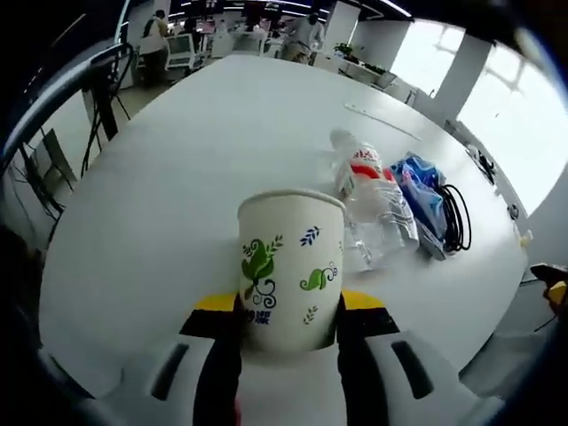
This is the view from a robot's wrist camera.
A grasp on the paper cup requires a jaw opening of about 6 cm.
